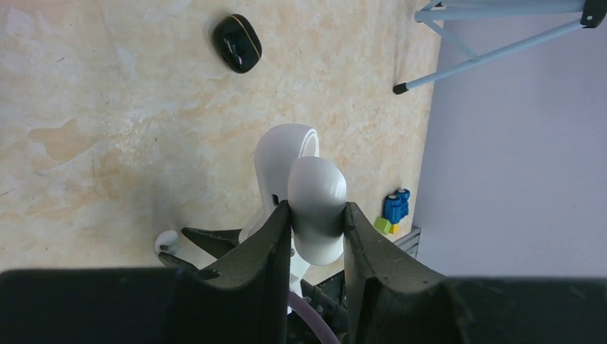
The distance between the lens and the point at <13, 213> is 24.2 centimeters.
Of the point at <324, 86> and the point at <104, 135>, the one in front from the camera's view is the point at <104, 135>.
The camera sees the point at <458, 117> at a depth of 83.8 centimeters.
The actual distance between the point at <104, 135> and the point at <418, 243> is close to 86.1 centimeters.
Depth comparison of the point at <440, 235> and the point at <517, 137>: the farther is the point at <440, 235>.
The point at <418, 243> appears at a camera distance of 94.9 centimeters.
